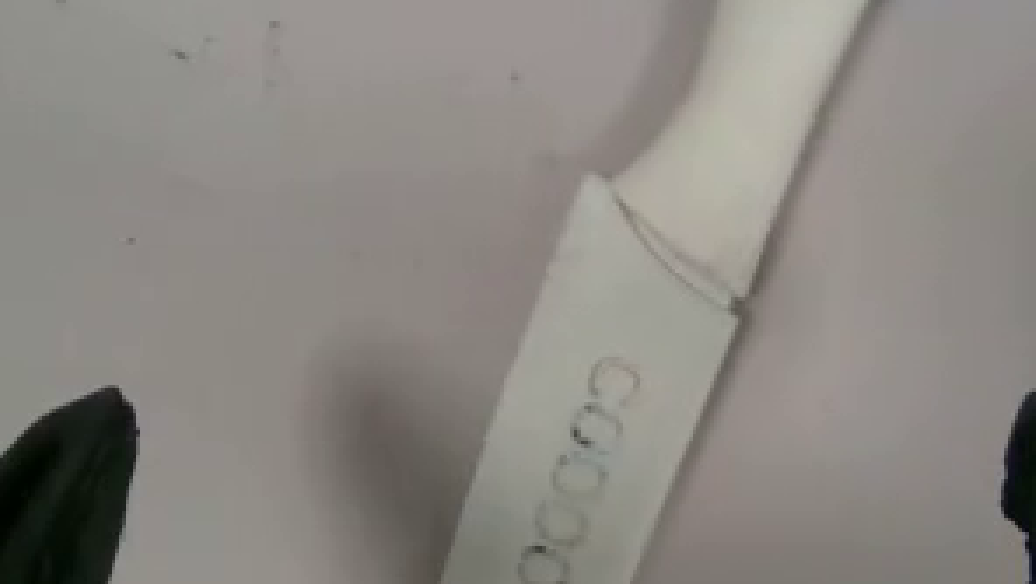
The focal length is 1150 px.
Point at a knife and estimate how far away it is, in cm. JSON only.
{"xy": [624, 347], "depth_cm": 16.7}
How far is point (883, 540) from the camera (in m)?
0.172
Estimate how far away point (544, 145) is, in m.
0.167
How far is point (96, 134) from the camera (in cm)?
17.1
